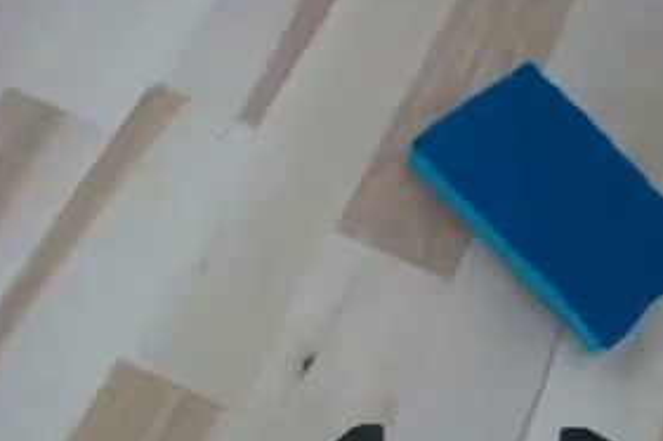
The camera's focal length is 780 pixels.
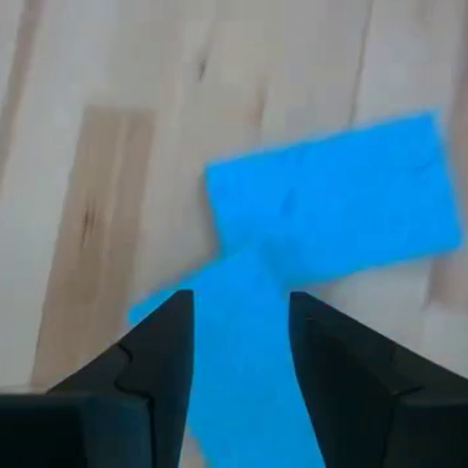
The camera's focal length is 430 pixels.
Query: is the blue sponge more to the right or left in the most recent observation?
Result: right
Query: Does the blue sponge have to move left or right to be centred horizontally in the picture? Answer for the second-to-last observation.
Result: left
